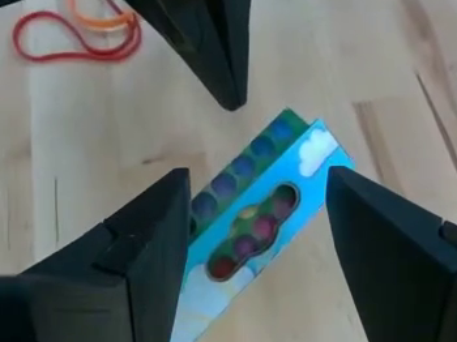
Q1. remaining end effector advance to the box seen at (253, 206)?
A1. 0.009 meters

